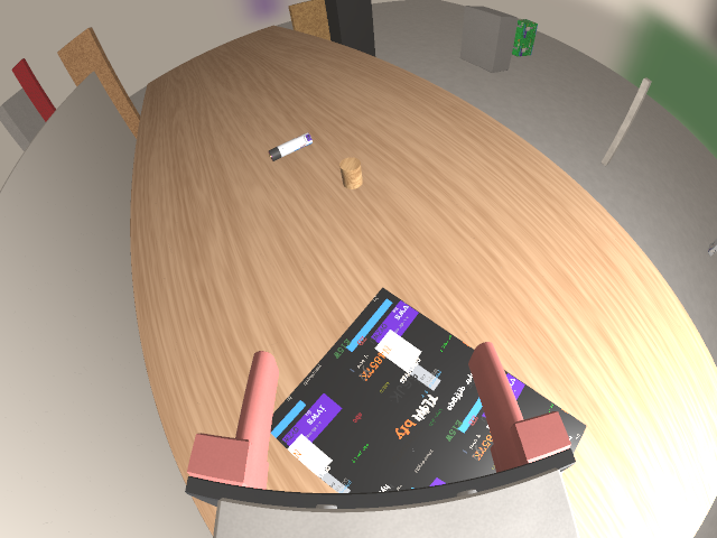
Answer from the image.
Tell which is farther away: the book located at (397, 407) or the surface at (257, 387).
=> The book located at (397, 407).
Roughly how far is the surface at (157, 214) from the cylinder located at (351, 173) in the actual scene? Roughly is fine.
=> Approximately 31 cm.
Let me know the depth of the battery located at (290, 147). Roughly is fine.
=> Approximately 38 cm.
